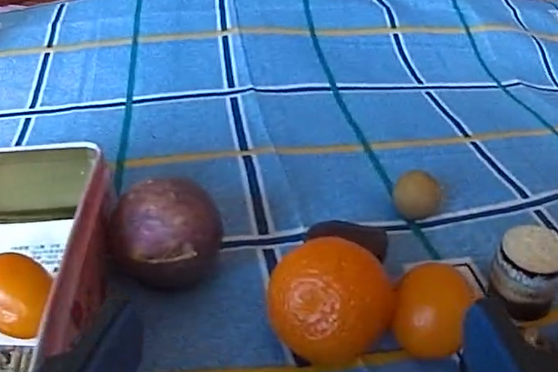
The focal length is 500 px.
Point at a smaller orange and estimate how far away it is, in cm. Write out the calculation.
Position in the image: (431, 308)
Edge pixels: (412, 356), (449, 265)
Size in pixels = √((449 - 412)² + (356 - 265)²) = 98 px
Actual size ≈ 3.7 cm
Depth = focal length × actual size / size in pixels = 500 × 3.7 / 98 = 18.9 cm
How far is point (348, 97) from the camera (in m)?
0.37
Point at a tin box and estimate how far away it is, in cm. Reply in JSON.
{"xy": [87, 262], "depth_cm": 17.4}
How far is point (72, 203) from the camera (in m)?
0.24
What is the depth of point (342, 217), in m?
0.26
